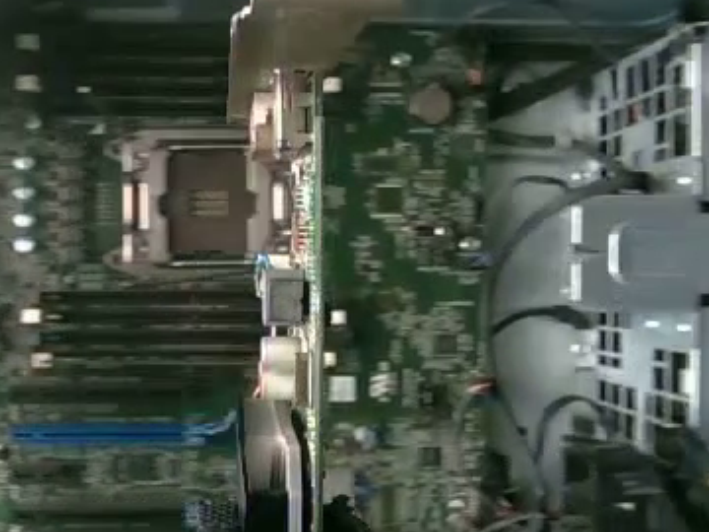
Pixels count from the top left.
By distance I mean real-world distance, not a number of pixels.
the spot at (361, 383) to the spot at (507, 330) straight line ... 8.4 centimeters
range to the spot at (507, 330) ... 42.4 centimeters
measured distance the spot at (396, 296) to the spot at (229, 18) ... 16.4 centimeters
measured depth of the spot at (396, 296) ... 40.5 centimeters
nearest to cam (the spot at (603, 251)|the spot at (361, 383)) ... the spot at (603, 251)
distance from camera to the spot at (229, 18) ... 38.9 centimeters
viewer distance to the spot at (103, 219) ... 37.9 centimeters
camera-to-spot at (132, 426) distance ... 37.8 centimeters
